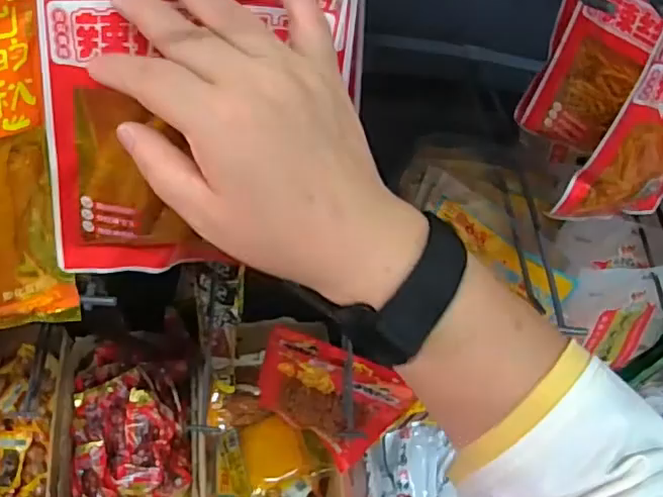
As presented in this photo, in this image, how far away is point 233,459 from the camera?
1.090 meters

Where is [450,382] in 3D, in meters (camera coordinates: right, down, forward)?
(0.054, 0.056, 0.265)

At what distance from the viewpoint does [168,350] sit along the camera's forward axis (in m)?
1.076

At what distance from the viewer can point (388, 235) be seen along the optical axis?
255mm

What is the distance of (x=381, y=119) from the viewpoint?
70.7cm

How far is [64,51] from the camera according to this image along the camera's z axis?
0.902 ft

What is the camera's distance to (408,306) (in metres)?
0.251

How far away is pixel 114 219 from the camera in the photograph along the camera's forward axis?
349mm

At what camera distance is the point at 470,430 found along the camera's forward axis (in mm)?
276

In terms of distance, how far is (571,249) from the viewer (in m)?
0.621
